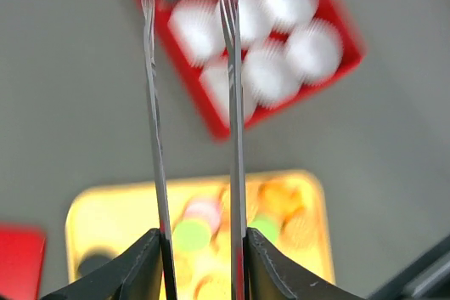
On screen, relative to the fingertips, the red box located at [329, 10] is higher.
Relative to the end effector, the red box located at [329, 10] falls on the right.
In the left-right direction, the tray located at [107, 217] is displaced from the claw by 4.3 inches to the left.
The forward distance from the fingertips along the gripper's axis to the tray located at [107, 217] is 5.6 inches.
